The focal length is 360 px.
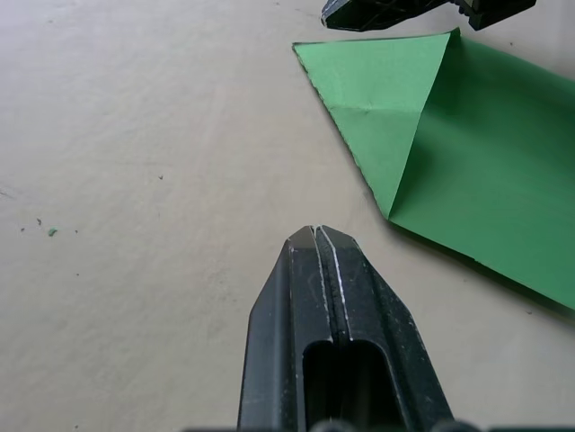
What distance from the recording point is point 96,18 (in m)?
0.15

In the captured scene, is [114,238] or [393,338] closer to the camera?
[393,338]

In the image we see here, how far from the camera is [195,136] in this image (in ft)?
0.42

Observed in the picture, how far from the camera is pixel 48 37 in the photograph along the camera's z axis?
140 millimetres

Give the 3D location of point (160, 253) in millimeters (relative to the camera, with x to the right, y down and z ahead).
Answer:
(-38, 11, 104)

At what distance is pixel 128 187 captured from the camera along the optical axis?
0.11m

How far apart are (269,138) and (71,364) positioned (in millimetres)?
95

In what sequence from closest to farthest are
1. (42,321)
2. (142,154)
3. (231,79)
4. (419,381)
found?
1. (419,381)
2. (42,321)
3. (142,154)
4. (231,79)

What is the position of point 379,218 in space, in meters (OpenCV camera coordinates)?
(0.033, 0.001, 0.127)

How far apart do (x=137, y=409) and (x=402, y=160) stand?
0.12 m

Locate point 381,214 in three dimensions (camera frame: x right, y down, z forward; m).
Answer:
(0.034, 0.000, 0.128)

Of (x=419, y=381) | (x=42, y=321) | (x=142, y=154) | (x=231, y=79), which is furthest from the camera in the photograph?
(x=231, y=79)

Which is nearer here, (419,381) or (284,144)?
(419,381)

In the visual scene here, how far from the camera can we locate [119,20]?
0.15 m

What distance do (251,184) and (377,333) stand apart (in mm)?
76

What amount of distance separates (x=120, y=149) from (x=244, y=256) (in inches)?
2.24

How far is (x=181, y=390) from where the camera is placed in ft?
0.29

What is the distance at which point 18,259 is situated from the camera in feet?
0.32

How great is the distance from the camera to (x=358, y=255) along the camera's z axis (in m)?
0.07

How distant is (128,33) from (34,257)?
0.341 ft

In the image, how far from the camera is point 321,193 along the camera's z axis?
128 mm

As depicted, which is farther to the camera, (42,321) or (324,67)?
(324,67)

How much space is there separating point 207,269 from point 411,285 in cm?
6.6
